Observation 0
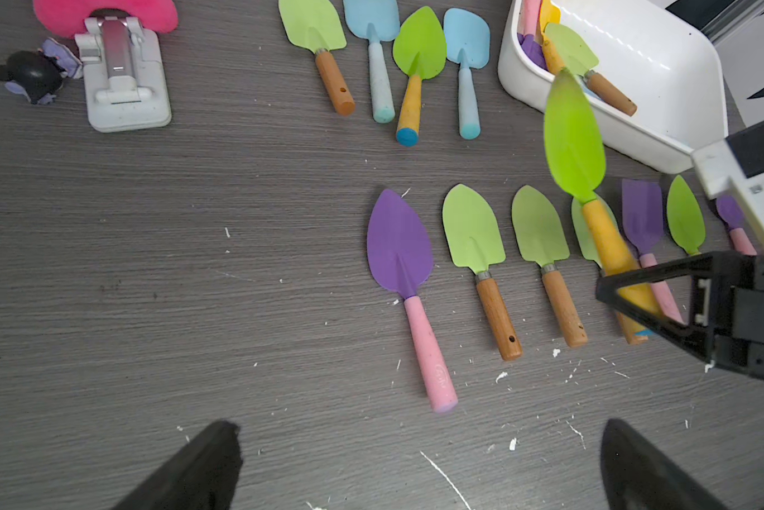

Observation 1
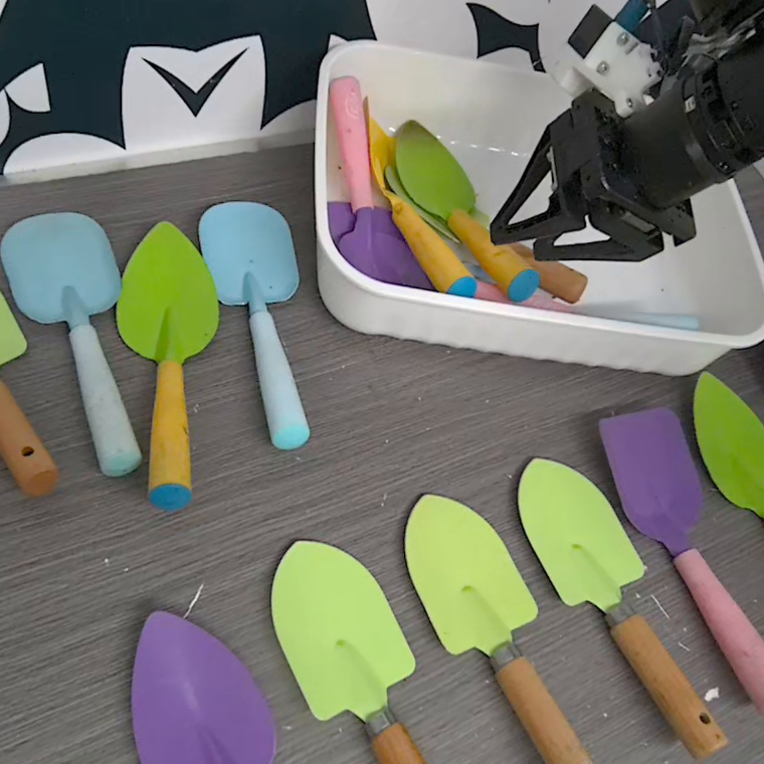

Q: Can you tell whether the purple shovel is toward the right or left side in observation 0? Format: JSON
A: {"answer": "right"}
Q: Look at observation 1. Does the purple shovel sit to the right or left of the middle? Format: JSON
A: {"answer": "left"}
